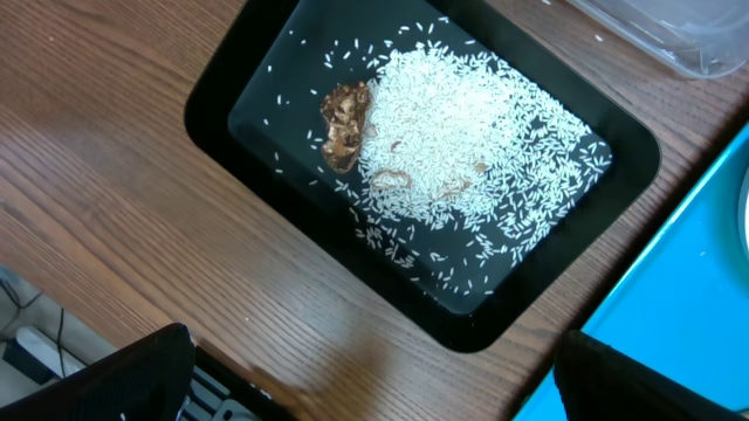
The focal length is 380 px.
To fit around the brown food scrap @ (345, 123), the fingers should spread 0.026m.
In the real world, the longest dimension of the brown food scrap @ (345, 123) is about 0.059m.
